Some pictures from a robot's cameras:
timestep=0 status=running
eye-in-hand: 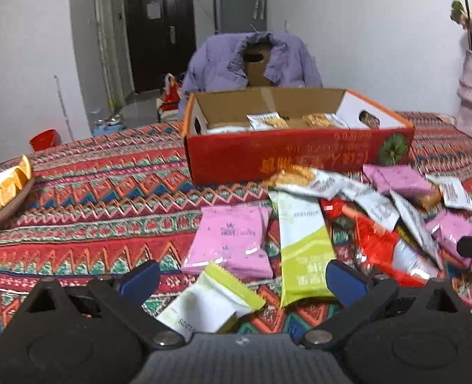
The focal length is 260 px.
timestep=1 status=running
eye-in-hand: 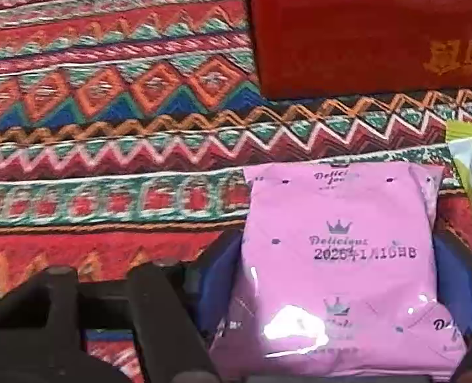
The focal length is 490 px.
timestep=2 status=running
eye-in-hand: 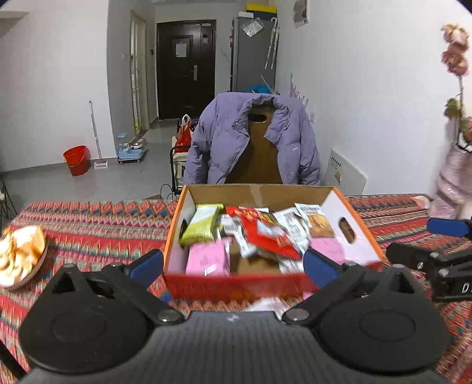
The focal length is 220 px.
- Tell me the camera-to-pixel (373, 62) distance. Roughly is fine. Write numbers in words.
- Eighty-two centimetres.
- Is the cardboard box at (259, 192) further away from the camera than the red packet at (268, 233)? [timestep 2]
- Yes.
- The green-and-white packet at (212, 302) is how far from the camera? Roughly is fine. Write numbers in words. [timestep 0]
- Seventeen centimetres.
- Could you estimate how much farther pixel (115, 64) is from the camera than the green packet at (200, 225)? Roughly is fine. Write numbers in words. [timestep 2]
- One hundred sixty-four centimetres.
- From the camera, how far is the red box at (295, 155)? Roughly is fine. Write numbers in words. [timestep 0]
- Thirty-one centimetres.
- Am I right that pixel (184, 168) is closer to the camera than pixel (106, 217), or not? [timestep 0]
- No.
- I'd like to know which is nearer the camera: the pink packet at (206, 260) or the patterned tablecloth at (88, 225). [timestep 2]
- The pink packet.
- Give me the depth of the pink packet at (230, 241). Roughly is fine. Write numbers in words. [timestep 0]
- Twenty-two centimetres.
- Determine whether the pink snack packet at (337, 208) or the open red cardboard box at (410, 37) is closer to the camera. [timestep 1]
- The pink snack packet.
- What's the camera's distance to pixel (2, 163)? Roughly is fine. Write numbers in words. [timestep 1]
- Twenty-five centimetres.
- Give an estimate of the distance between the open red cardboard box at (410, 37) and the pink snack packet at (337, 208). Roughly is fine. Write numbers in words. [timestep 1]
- Twelve centimetres.
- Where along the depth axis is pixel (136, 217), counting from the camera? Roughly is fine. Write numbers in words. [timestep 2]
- Forty-five centimetres.
